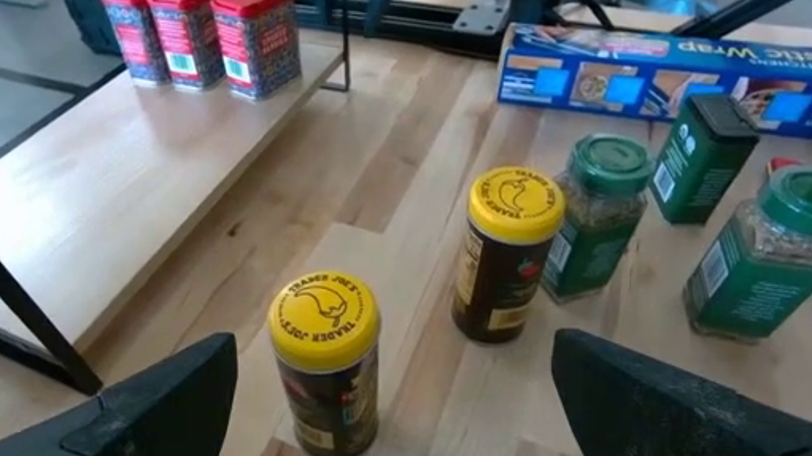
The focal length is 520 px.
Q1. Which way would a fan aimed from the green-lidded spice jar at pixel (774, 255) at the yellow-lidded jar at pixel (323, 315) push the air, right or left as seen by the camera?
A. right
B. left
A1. B.

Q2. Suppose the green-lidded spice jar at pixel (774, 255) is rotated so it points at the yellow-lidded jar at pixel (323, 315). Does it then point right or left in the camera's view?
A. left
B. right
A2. A.

